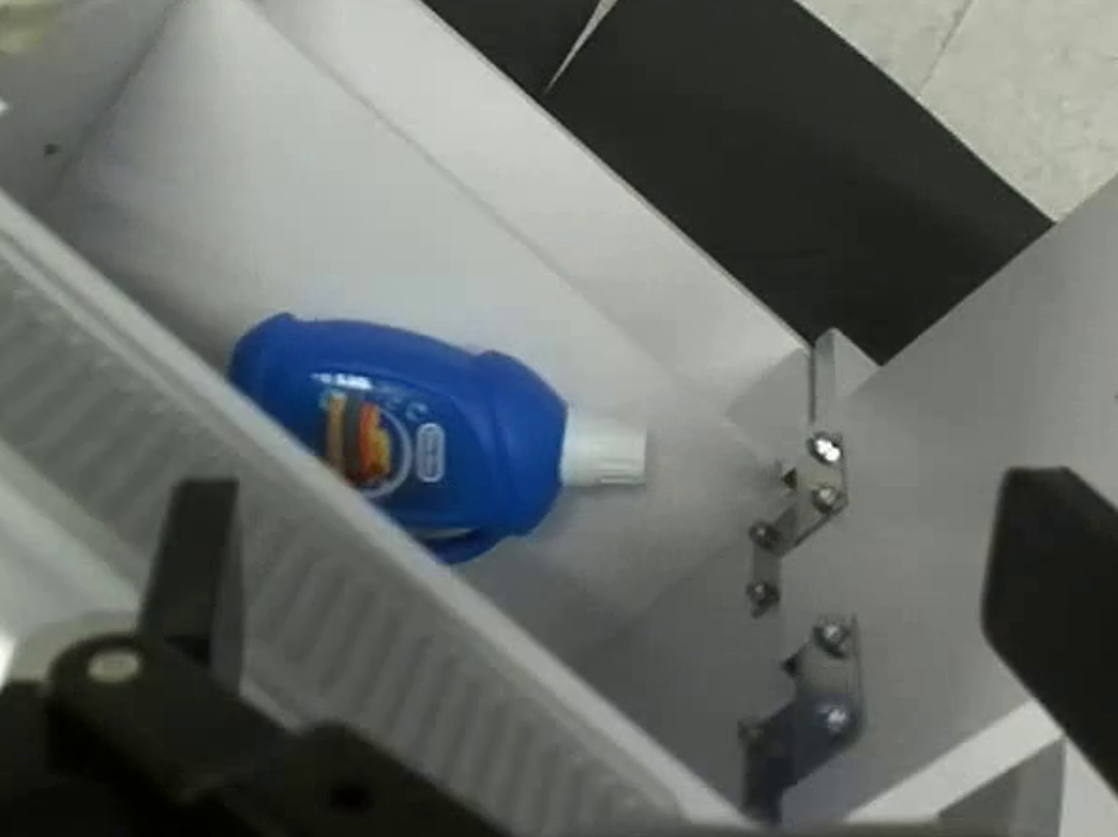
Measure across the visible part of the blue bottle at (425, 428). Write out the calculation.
True size ~ 10.8 cm
Endpoints: (252, 330), (553, 501)
Size in the image = sqrt((553 - 252)**2 + (501 - 330)**2) = 346 px
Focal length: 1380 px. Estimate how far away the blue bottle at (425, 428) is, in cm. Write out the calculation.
Depth = focal length * true size / size in the image = 1380 * 10.8 / 346 = 43.1 cm
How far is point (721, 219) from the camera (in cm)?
55.1
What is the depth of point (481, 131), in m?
0.528
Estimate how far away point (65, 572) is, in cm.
19.0
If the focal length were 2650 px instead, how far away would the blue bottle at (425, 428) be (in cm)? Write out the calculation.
Depth = focal length * true size / size in the image = 2650 * 10.8 / 346 = 82.7 cm
